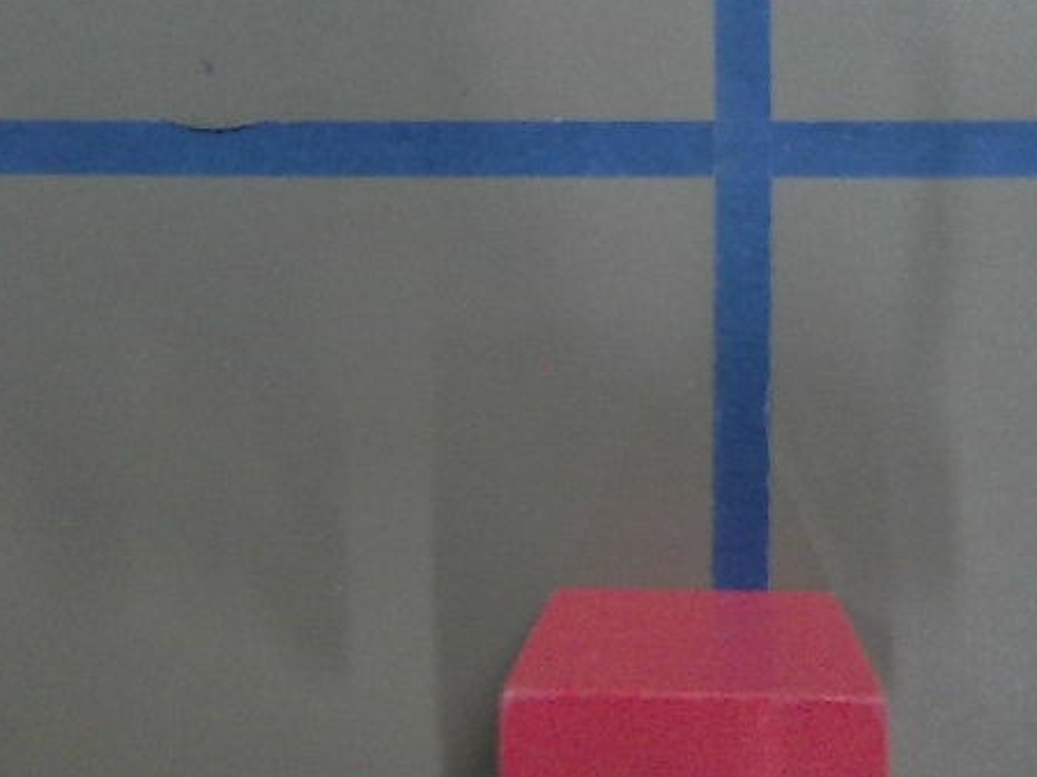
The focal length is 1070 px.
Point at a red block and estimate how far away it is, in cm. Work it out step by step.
Position in the image: (649, 699)
Edge pixels: (502, 702), (884, 702)
Apparent size = 884 - 502 = 382 px
Real size ≈ 4.8 cm
Depth = focal length × real size / apparent size = 1070 × 4.8 / 382 = 13.4 cm
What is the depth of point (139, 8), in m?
0.20
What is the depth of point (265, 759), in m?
0.19
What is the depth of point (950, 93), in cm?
18.8
